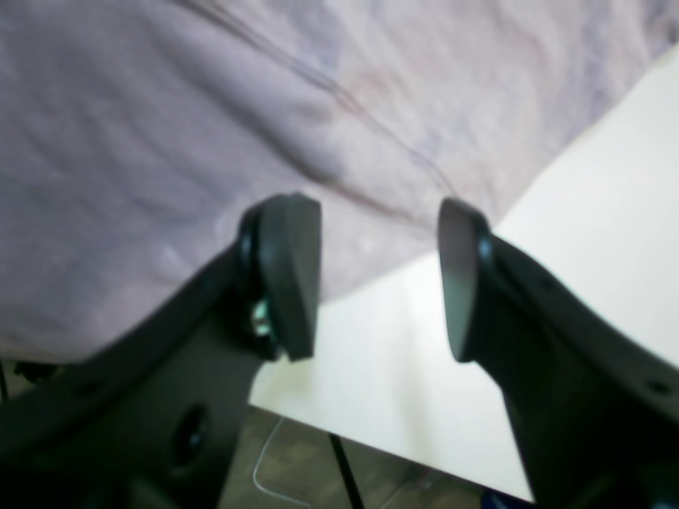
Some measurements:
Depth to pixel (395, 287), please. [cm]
17.7 centimeters
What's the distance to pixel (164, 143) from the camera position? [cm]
13.6 centimeters
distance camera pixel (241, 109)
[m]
0.136 meters
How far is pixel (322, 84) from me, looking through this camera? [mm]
137 millimeters
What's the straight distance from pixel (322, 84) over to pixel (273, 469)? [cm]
128.5 centimeters
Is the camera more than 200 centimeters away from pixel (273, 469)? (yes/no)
no
